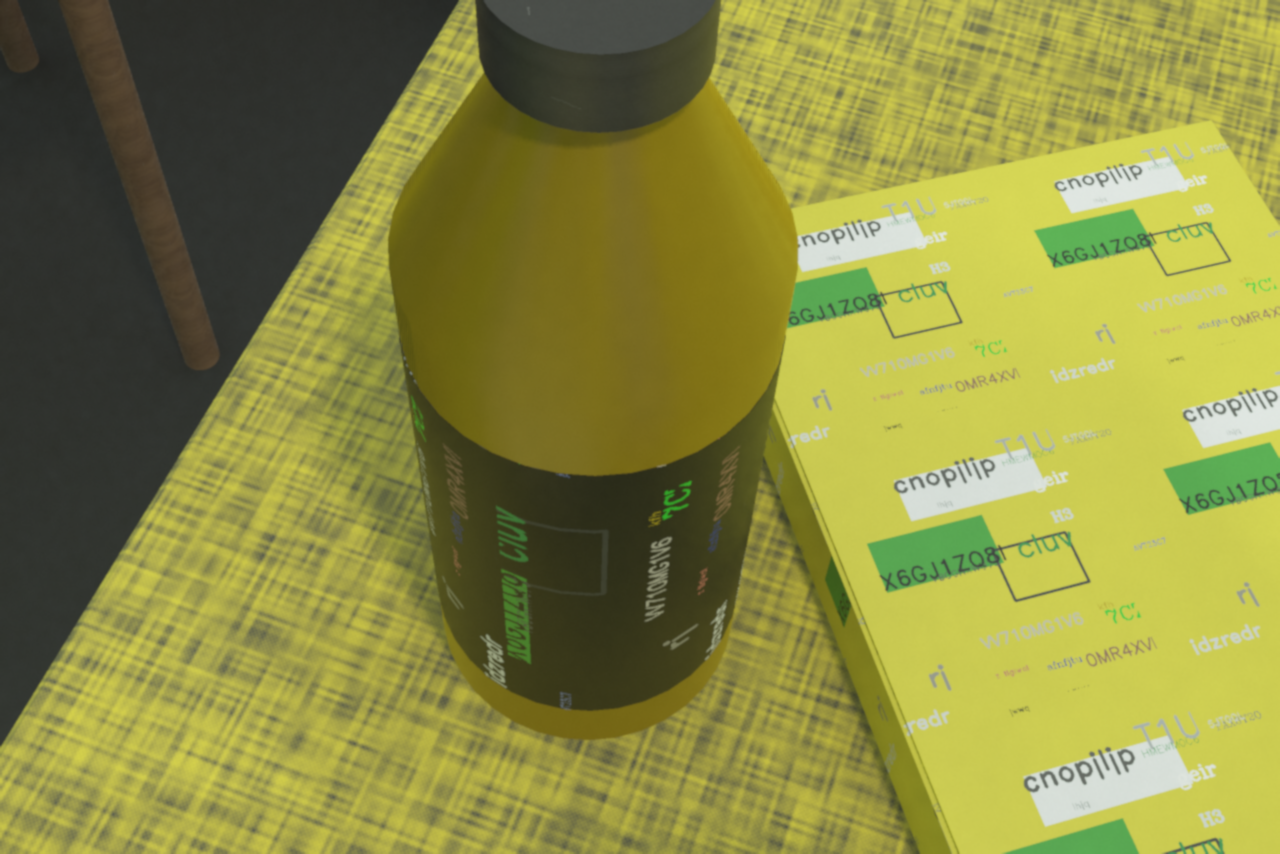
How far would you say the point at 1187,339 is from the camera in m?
0.356

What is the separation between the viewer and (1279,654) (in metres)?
0.316

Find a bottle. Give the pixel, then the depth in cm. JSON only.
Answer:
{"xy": [591, 358], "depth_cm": 21.8}

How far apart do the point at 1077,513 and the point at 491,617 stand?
0.124m

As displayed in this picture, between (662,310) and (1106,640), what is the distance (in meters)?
0.144

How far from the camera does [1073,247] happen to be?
0.368 metres

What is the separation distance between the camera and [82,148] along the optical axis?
1420mm

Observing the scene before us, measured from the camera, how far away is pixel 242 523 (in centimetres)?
34.6

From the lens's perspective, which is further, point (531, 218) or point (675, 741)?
point (675, 741)

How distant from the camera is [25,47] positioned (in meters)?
1.448

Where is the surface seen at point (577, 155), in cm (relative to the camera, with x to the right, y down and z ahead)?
(-0.8, -3.4, 20.4)

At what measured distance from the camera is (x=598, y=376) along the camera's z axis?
0.220m

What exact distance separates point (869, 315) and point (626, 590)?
0.374ft

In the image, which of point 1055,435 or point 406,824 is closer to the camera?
point 406,824

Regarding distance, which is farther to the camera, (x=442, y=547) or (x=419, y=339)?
(x=442, y=547)

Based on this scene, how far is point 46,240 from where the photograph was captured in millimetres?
1365

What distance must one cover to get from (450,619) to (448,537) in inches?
1.55

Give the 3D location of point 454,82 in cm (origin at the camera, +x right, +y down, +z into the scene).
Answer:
(-4.7, -8.8, 41.7)
